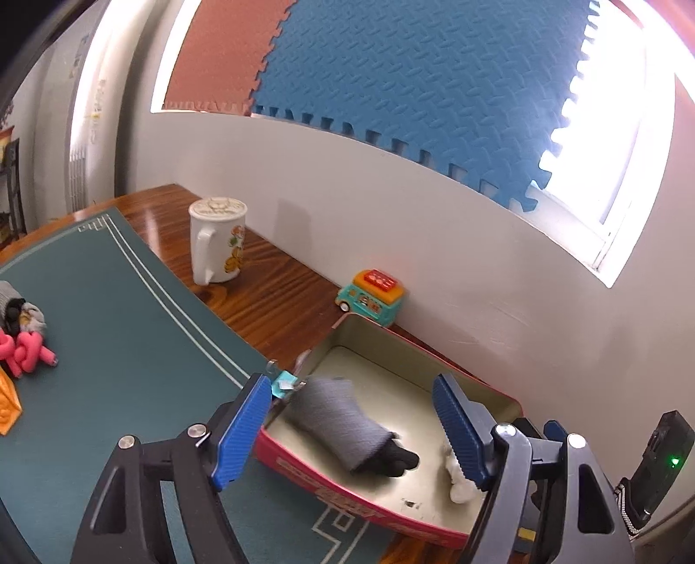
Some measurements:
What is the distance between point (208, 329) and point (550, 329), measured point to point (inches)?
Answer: 16.7in.
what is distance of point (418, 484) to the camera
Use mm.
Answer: 209mm.
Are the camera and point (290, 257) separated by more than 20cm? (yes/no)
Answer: Yes.
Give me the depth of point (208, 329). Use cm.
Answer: 28.2cm.
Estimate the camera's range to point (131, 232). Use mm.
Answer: 372mm.
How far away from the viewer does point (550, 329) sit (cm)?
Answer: 27.3cm.
